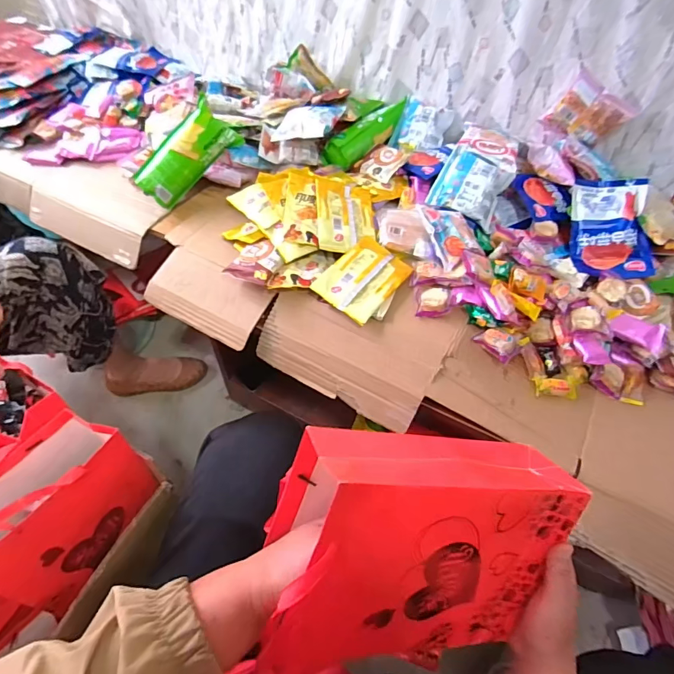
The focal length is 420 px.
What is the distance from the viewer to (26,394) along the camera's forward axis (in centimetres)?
54.3

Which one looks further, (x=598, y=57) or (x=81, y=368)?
(x=81, y=368)

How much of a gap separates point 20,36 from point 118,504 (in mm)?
1357

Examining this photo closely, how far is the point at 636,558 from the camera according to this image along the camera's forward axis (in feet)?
1.81

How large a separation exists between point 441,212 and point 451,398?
298mm

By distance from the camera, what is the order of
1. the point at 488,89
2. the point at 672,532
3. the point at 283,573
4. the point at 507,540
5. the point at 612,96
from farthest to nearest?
1. the point at 488,89
2. the point at 612,96
3. the point at 672,532
4. the point at 507,540
5. the point at 283,573

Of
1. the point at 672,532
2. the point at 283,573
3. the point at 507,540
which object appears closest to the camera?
the point at 283,573

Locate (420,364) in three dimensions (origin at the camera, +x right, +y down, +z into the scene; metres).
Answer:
(0.122, 0.040, 0.616)

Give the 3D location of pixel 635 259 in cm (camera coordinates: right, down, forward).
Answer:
(48.8, -12.6, 69.5)

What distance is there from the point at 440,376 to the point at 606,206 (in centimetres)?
41.8

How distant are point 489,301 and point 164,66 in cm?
103.2

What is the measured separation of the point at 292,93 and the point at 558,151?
0.55 m

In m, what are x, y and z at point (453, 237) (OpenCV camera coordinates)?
(0.184, -0.158, 0.669)

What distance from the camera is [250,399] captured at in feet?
3.48

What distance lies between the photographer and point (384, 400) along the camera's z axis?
63.1 cm

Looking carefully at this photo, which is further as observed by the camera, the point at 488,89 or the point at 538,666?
the point at 488,89

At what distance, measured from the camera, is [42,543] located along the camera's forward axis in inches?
18.50

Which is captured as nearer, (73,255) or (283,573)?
(283,573)

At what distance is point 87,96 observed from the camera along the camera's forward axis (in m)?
1.03

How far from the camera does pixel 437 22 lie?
779 mm

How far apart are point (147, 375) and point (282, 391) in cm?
35.8

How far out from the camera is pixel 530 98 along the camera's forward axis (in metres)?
0.79

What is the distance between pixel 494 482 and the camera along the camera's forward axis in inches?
15.59
